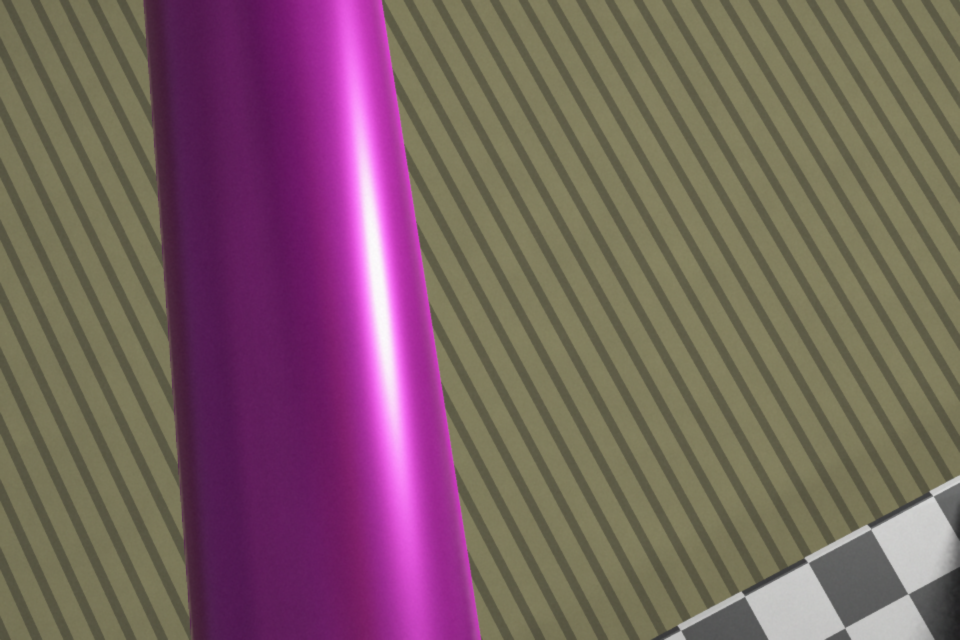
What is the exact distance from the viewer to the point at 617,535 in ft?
5.32

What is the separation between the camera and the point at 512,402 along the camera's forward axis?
1.65 meters

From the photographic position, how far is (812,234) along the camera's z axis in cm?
169.1

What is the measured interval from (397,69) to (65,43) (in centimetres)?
32.0

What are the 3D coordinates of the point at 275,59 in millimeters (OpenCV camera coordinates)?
(-39, -50, 347)

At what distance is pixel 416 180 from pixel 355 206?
1375mm

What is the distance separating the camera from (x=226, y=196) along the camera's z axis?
334 millimetres

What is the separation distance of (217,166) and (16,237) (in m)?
1.41

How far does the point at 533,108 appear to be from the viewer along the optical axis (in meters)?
1.72

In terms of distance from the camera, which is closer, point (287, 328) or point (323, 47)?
point (287, 328)

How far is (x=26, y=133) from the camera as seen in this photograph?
5.638 feet

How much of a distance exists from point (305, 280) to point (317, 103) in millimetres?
40

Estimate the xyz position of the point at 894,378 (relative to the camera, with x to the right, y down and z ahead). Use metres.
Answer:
(0.378, 0.053, 1.656)

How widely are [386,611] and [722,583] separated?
1347 mm

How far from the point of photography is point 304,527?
0.30 metres

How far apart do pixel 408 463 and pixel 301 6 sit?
9.9 cm

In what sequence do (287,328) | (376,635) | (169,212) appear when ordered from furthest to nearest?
(169,212), (287,328), (376,635)

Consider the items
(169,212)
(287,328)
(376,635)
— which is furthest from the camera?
(169,212)

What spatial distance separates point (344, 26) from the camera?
0.36 m

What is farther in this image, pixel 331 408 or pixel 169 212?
pixel 169 212

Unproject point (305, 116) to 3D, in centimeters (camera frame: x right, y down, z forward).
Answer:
(-3.3, -3.8, 34.2)

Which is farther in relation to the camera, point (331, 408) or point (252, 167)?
point (252, 167)

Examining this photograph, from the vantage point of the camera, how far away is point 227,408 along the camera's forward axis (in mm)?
316
